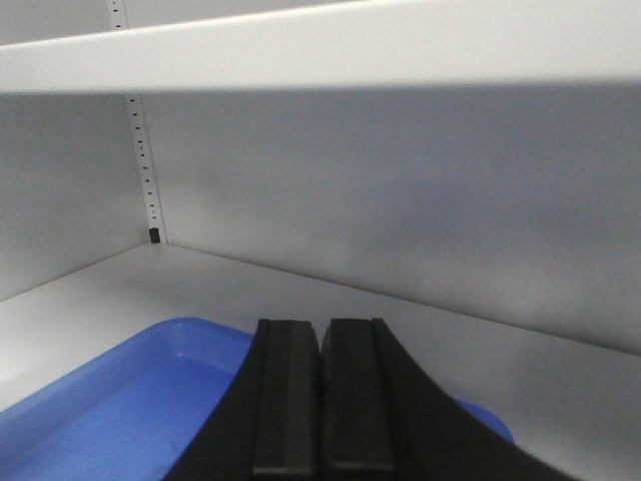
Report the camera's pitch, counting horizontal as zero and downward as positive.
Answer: 22 deg
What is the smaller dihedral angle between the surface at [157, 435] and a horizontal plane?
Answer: 1 deg
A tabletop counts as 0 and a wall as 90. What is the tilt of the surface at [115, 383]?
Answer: 74 deg
